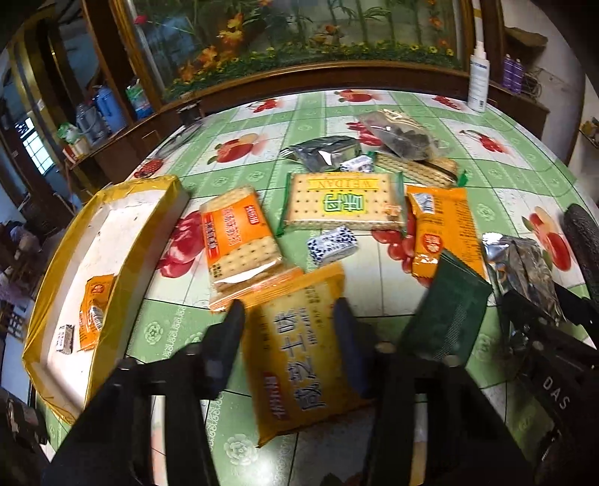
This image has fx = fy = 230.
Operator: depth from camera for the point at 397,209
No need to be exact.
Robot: 16 cm
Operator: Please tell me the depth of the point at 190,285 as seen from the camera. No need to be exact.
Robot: 18 cm
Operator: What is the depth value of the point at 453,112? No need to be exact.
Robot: 31 cm
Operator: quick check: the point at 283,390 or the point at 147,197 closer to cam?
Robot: The point at 283,390
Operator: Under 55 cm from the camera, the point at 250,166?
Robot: Yes
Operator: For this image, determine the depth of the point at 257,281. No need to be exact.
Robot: 16 cm
